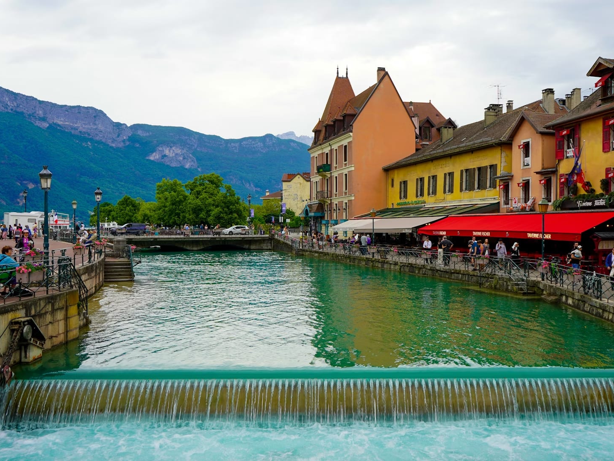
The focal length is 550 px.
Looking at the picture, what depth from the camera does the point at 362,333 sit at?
54.1ft

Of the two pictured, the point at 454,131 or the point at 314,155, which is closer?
the point at 454,131

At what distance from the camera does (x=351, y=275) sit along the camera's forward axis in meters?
33.2

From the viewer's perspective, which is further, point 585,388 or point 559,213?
point 559,213

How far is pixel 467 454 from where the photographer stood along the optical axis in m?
9.32

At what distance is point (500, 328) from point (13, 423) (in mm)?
12897

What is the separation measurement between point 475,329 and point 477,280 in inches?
375

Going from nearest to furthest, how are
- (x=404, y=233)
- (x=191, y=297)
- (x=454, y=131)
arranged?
1. (x=191, y=297)
2. (x=404, y=233)
3. (x=454, y=131)

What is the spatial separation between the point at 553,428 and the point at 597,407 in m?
1.14

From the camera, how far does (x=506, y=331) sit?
16.2 m

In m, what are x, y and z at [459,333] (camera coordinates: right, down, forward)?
(4.55, 3.07, 16.05)

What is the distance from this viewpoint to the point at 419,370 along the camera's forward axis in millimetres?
11434

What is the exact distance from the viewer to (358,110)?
53.1m

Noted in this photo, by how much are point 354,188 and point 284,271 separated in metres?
18.3

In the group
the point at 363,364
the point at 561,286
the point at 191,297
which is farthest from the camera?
the point at 191,297

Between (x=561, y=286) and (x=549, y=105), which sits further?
(x=549, y=105)

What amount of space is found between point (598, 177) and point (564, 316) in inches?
414

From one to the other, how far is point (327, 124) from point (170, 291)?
37.1 metres

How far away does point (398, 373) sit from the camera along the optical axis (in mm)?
11312

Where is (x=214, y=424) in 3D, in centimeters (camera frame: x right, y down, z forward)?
(-178, 375, 1078)

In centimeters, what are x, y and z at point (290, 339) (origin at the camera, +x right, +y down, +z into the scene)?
(-46, 313, 1579)

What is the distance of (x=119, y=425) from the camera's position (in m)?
10.9

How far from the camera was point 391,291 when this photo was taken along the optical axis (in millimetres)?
25265
